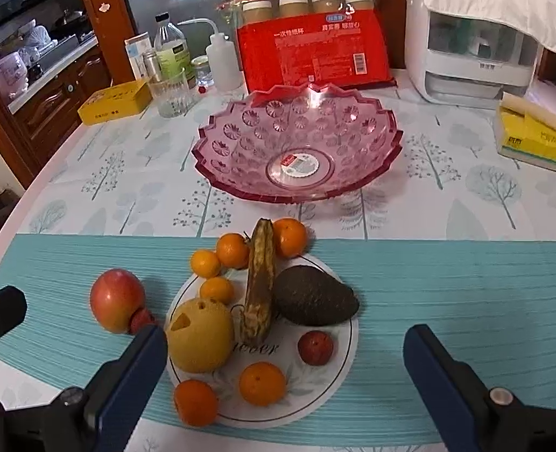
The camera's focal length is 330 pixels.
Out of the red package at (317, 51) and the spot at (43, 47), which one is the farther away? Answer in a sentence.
Of the pair the red package at (317, 51) and the spot at (43, 47), the one farther out is the spot at (43, 47).
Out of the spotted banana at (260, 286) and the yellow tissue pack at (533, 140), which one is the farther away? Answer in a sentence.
Of the pair the spotted banana at (260, 286) and the yellow tissue pack at (533, 140), the one farther out is the yellow tissue pack.
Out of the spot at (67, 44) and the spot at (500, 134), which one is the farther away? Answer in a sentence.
Of the pair the spot at (67, 44) and the spot at (500, 134), the one farther out is the spot at (67, 44).
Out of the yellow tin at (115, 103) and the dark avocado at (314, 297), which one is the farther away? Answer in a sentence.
Of the pair the yellow tin at (115, 103) and the dark avocado at (314, 297), the one farther out is the yellow tin.
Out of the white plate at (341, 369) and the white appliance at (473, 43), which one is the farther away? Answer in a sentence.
Of the pair the white plate at (341, 369) and the white appliance at (473, 43), the one farther out is the white appliance.
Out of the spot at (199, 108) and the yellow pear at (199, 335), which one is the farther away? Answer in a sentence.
Of the pair the spot at (199, 108) and the yellow pear at (199, 335), the one farther out is the spot at (199, 108).
